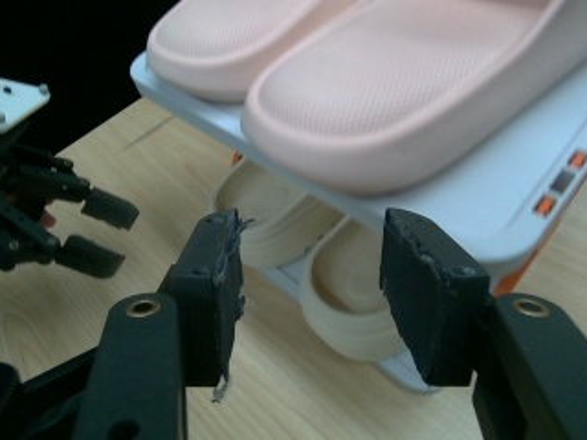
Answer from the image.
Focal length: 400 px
closer one? the spot at pixel (169, 167) / the spot at pixel (424, 292)
the spot at pixel (424, 292)
closer one? the spot at pixel (68, 213) / the spot at pixel (479, 98)
the spot at pixel (479, 98)
closer one? the spot at pixel (221, 182) / the spot at pixel (387, 32)
the spot at pixel (387, 32)
What distance separates the spot at pixel (68, 213) from the spot at pixel (424, 292) (centimetres)?
43.3cm
Estimate how far from the lens the spot at pixel (338, 99) is. Use centimetres.
15.6cm
Please give distance of the spot at pixel (387, 32) from the spot at pixel (338, 99). Use centimetres.
5.3cm
